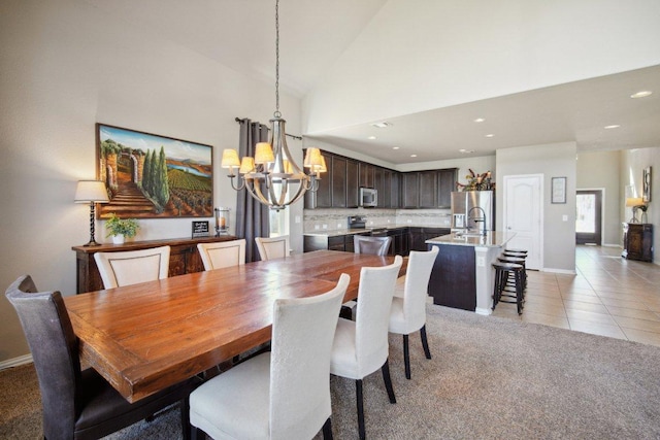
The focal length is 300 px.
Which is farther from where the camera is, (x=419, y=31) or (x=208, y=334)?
(x=419, y=31)

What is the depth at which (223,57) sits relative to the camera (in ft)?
12.5

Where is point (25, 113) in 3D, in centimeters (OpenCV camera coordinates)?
(-250, -87, 242)

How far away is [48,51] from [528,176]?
7.35 meters

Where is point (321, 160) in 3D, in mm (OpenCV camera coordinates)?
(-78, -534, 2641)

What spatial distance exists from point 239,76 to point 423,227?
211 inches

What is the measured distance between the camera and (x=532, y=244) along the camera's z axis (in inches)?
237

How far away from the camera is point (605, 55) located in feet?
9.20

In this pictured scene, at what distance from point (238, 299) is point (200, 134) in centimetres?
278

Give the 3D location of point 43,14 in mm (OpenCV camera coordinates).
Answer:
(-2425, -1739, 2506)

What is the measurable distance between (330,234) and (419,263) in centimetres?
301

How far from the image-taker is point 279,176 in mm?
2348

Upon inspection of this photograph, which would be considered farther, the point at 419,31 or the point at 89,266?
the point at 419,31

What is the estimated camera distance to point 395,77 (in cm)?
408

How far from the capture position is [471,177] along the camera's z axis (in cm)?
697

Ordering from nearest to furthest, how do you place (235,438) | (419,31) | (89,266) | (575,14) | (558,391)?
(235,438)
(558,391)
(89,266)
(575,14)
(419,31)

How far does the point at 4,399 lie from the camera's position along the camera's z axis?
1.98 meters

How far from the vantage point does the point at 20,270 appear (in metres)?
2.42

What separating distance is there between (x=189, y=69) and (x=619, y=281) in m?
7.37

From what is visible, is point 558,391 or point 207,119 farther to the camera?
point 207,119

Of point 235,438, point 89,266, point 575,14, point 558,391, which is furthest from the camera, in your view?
point 575,14

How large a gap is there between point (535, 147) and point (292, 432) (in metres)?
6.86

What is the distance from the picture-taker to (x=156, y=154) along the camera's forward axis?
10.6 feet
